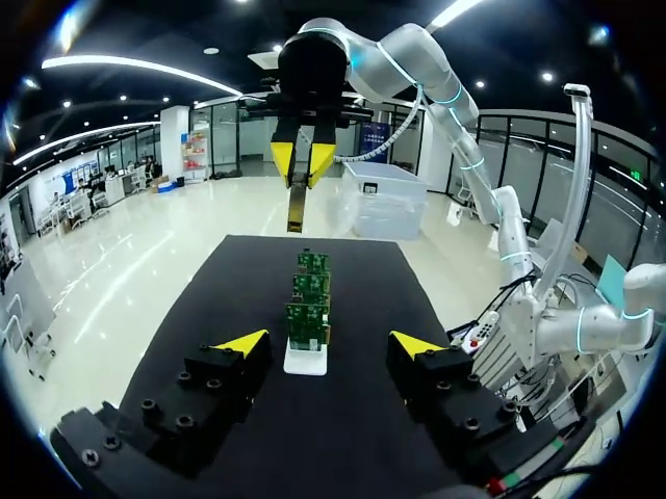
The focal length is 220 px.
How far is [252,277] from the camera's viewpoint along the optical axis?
0.600 metres

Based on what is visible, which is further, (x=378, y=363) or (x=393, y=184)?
(x=393, y=184)

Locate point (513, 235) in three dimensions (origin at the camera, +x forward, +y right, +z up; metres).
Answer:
(0.571, 0.616, 0.061)

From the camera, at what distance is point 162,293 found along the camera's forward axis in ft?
4.848

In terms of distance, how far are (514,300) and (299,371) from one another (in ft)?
2.143

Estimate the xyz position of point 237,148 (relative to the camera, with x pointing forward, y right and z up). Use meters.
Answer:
(4.868, -2.554, 2.755)

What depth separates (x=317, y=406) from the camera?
30.0 centimetres

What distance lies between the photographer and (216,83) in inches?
118.12

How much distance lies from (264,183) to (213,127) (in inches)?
98.19

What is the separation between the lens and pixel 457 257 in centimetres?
241.3

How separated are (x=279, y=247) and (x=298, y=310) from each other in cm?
48.0

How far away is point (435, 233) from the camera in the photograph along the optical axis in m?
3.007

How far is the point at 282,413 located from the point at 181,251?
2.473 meters

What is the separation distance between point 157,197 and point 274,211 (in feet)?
12.083

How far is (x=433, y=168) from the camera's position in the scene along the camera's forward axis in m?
4.771

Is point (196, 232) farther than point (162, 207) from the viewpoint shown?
No

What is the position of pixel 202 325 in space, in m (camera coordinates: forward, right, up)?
(0.417, -0.305, -0.167)

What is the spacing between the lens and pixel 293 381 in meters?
0.341

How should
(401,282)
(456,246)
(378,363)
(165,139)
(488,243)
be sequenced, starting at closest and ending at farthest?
(378,363) < (401,282) < (456,246) < (488,243) < (165,139)

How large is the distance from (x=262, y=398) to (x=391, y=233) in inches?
96.41

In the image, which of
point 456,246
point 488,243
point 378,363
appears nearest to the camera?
point 378,363

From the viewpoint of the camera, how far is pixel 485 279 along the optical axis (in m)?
2.032

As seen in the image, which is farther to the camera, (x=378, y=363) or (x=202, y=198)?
(x=202, y=198)
